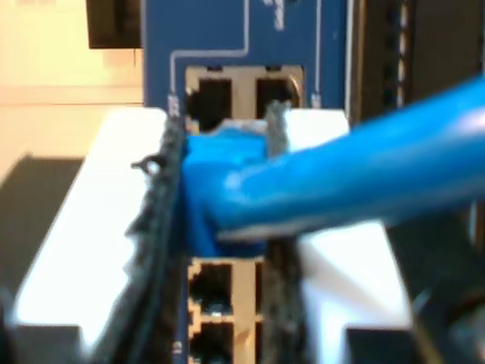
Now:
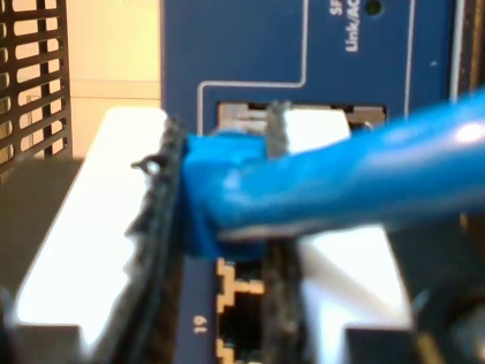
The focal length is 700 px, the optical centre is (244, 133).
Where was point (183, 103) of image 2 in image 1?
[159, 70]
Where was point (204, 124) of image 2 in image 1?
[176, 87]
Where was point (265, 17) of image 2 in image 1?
[218, 5]
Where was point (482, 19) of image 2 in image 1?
[364, 3]
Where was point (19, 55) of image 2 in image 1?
out of view
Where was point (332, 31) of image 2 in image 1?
[265, 13]
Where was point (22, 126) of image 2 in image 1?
out of view
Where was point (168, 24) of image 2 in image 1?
[149, 11]
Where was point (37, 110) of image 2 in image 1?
out of view
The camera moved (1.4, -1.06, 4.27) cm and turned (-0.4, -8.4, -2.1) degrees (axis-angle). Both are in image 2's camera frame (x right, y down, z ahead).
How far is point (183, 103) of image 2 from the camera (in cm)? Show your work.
Match in image 1: (159, 70)
Lens distortion: small
Corrected for the turn = (159, 70) rotated by (0.4, 8.4, 2.1) degrees = (264, 64)
Parallax in x = 264 - 183 = 81 px
Pixels from centre = 264 - 244 = 20 px
Depth = (focal length * move right - pixels from centre * move ahead) / parallax = (700 * 1.4 - 20 * 4.27) / 81 = (980 - 85.4) / 81 = 894.6 / 81 = 11.0 cm
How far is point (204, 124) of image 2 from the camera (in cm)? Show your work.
Match in image 1: (176, 87)
Lens distortion: small
Corrected for the turn = (176, 87) rotated by (0.4, 8.4, 2.1) degrees = (281, 82)
Parallax in x = 281 - 204 = 77 px
Pixels from centre = 281 - 244 = 37 px
Depth = (focal length * move right - pixels from centre * move ahead) / parallax = (700 * 1.4 - 37 * 4.27) / 77 = (980 - 157.99) / 77 = 822.01 / 77 = 10.7 cm
